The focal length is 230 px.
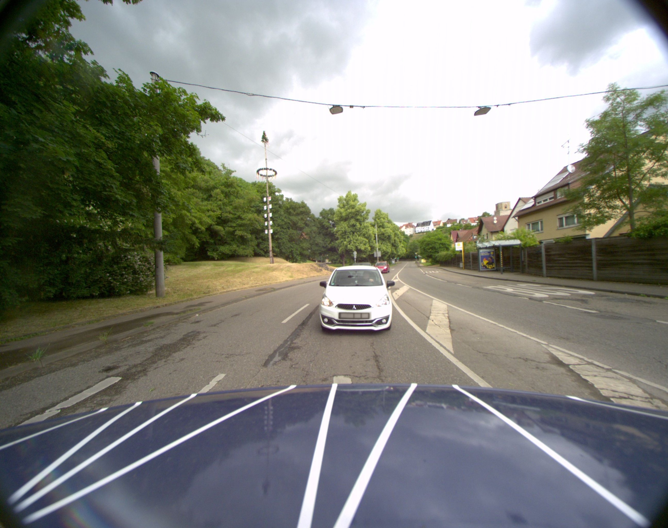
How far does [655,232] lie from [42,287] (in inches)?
792

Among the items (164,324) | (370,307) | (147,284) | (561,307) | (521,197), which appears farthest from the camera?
(521,197)

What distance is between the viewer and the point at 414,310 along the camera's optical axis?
8007 millimetres

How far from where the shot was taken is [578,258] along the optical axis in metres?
12.2

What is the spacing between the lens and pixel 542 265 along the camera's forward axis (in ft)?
48.0

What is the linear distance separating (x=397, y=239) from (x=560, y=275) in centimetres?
5592

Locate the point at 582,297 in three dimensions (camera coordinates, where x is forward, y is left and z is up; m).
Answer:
(8.96, -9.42, -1.18)

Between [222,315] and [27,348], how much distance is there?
4075 mm

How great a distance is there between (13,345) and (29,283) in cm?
160

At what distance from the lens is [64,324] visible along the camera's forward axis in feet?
21.7

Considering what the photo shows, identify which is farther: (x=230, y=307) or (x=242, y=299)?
(x=242, y=299)

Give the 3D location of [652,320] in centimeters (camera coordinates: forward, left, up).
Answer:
(581, -785, -134)

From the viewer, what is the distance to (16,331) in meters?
6.11

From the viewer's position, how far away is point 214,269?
2334cm

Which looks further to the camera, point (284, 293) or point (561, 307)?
point (284, 293)

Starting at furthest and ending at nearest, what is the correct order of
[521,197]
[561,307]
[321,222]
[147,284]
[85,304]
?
1. [321,222]
2. [521,197]
3. [147,284]
4. [85,304]
5. [561,307]

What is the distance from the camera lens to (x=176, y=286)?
1352cm

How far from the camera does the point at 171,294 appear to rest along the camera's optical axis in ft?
38.0

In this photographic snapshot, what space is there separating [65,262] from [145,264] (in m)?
4.44

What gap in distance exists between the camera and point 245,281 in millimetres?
17316

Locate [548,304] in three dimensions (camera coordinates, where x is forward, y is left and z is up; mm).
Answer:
(8262, -7511, -1341)

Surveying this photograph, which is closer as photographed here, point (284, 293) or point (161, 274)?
point (161, 274)

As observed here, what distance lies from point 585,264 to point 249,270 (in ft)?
81.8
